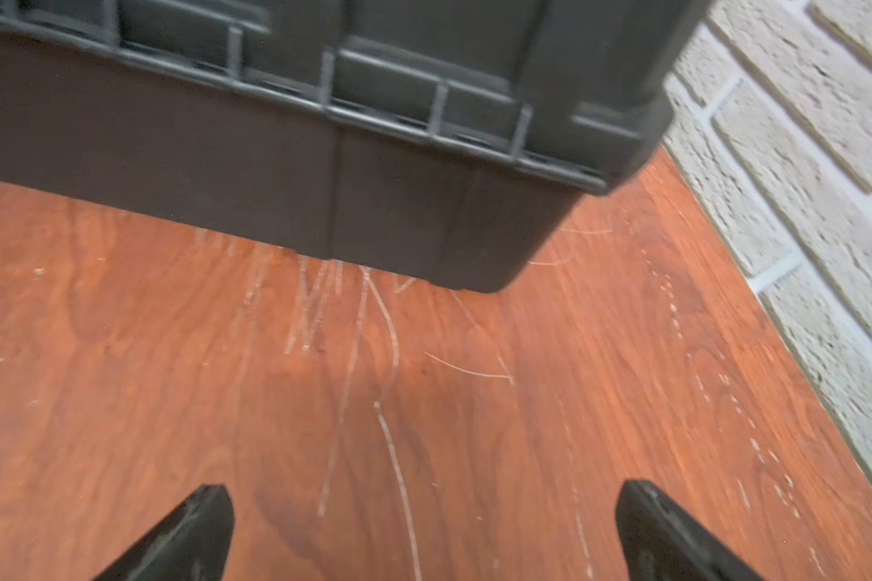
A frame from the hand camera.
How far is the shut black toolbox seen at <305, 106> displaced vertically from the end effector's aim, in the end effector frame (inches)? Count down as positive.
-3.0
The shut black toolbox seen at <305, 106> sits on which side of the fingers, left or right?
left
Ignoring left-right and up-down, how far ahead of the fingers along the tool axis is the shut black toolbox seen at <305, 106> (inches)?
2.6
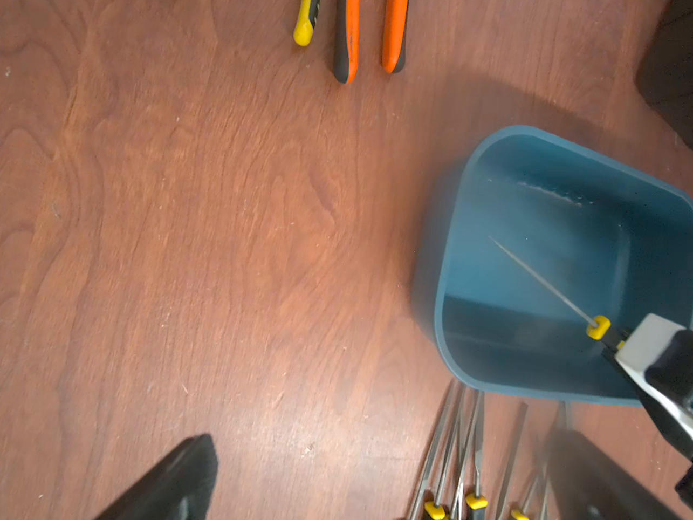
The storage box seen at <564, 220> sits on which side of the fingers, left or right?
right
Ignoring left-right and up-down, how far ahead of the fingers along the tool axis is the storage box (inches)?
9.6
